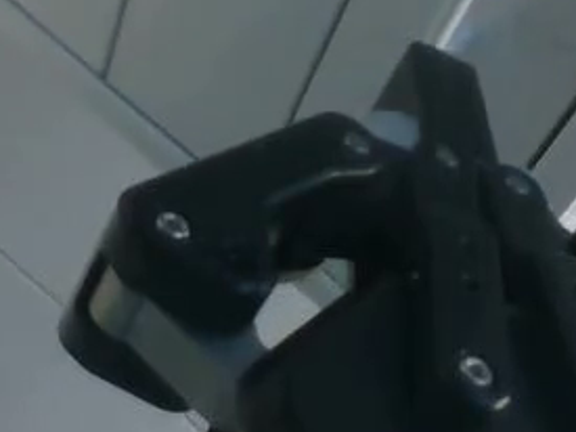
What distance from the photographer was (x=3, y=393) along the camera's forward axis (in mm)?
1223

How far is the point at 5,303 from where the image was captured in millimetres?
1243

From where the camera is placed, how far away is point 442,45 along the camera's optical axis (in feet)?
1.243

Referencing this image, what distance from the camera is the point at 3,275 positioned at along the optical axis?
4.098 ft

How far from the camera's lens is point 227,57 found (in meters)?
0.447

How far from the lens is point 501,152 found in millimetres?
391

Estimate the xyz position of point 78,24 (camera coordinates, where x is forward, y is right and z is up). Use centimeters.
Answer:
(48.9, -8.0, 7.3)

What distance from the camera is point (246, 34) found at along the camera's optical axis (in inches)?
17.14

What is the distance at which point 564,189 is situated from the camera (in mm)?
380

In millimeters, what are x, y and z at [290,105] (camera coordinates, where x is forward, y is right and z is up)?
(440, 1, 38)

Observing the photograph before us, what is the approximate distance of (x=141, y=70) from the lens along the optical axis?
0.479 meters
